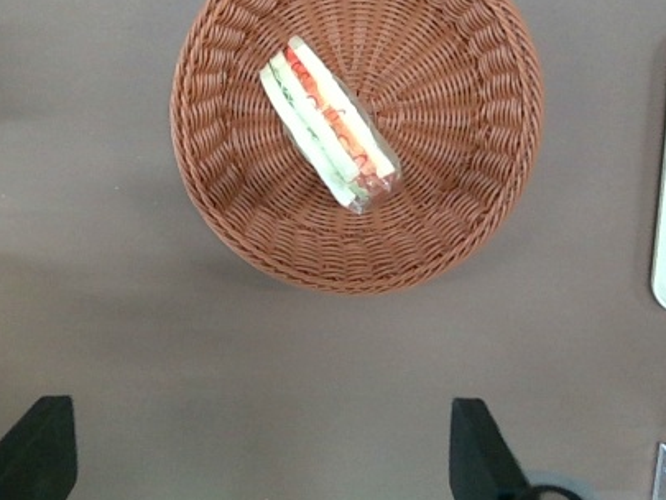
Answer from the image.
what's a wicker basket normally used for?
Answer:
holding or carrying things
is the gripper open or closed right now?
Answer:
The gripper is open, with a wide gap between its two dark fingers.
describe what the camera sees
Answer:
A wrapped sandwich sits in a round brown wicker basket on a plain grey surface, with two dark gripper fingers at the bottom and parts of other objects at the right edge.
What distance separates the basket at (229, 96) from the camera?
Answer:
52.8 cm
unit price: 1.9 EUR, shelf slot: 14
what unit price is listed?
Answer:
1.9 EUR
